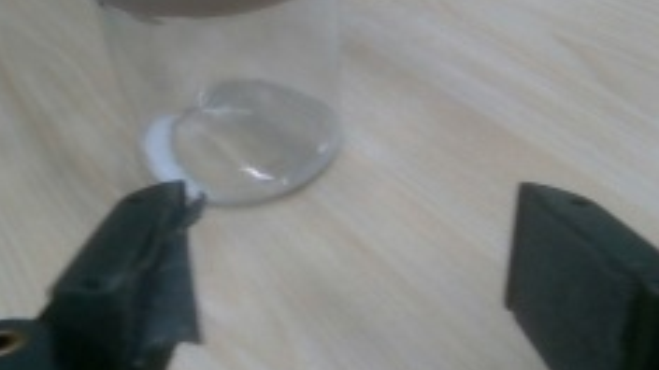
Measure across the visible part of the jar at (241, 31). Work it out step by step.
Physical span ≈ 7.3 cm
Endpoints: (106, 33), (339, 30)
Apparent span = √((339 - 106)² + (33 - 30)²) = 233 px
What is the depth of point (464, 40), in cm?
28.4
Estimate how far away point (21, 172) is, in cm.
24.1
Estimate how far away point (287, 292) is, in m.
0.191
